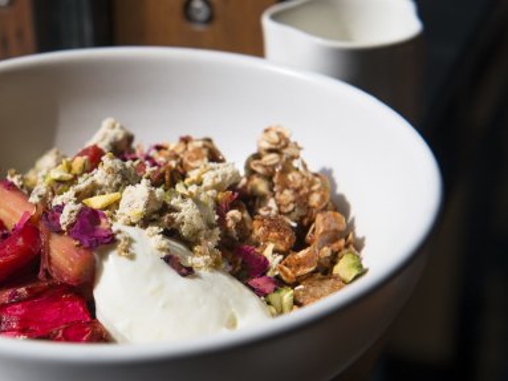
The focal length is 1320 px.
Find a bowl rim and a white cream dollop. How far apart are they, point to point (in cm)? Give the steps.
Bowl rim: pixel (100, 349), depth ≈ 34.0 cm
White cream dollop: pixel (167, 296), depth ≈ 39.6 cm
Gap in the image plane ≈ 2.2 cm
Depth gap = 39.6 - 34.0 = 5.6 cm
Straight-line distance = √(gap in the image plane² + depth gap²) = √(2.2² + 5.6²) = 6.0 cm
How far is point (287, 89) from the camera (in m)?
0.489
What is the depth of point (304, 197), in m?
0.458
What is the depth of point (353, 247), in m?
0.443
